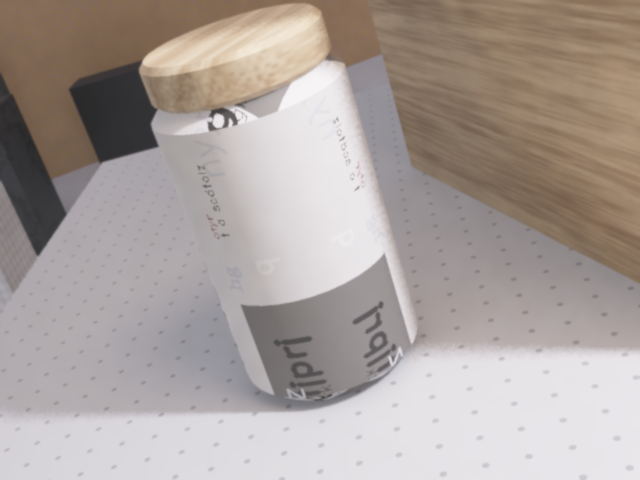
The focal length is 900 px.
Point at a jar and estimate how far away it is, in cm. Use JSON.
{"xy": [283, 200], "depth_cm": 27.6}
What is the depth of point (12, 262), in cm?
169.7
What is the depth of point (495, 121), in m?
0.373
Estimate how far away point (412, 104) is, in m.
0.446
